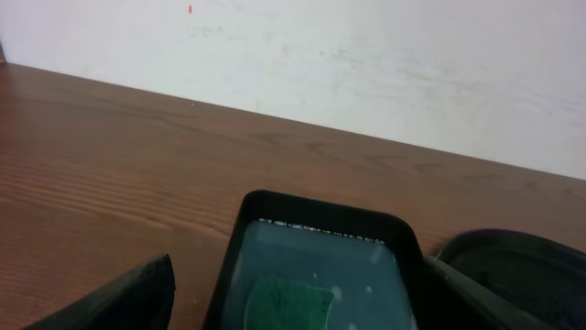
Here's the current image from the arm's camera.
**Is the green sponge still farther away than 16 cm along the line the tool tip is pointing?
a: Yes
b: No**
b

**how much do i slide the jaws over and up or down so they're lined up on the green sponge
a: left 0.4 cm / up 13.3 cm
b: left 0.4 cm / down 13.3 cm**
b

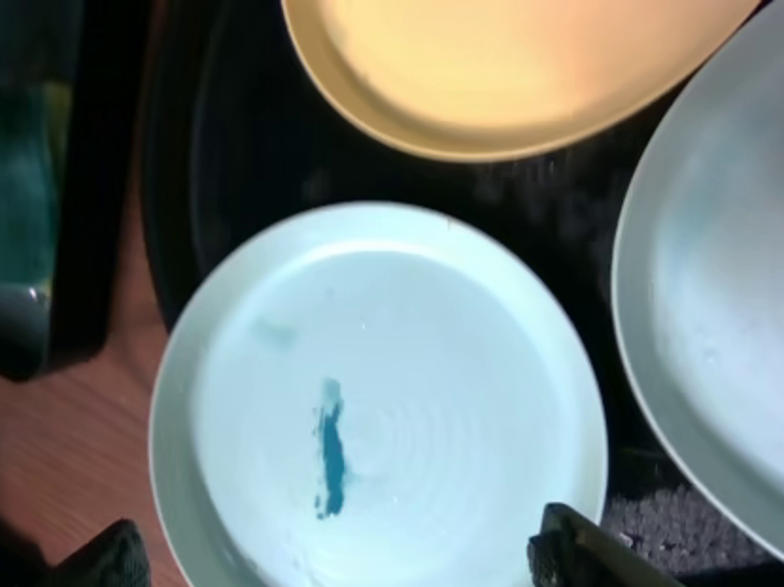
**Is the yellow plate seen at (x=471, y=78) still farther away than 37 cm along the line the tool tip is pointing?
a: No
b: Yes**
a

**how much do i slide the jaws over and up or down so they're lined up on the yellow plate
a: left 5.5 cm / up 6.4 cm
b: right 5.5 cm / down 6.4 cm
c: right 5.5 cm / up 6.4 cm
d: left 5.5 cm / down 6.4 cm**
c

